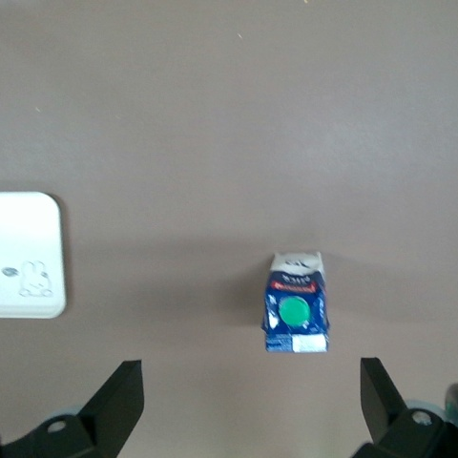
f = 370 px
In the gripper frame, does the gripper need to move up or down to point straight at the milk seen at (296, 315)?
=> down
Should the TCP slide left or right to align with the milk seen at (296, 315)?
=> right
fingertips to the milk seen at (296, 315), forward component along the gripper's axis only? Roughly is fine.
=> 26 centimetres
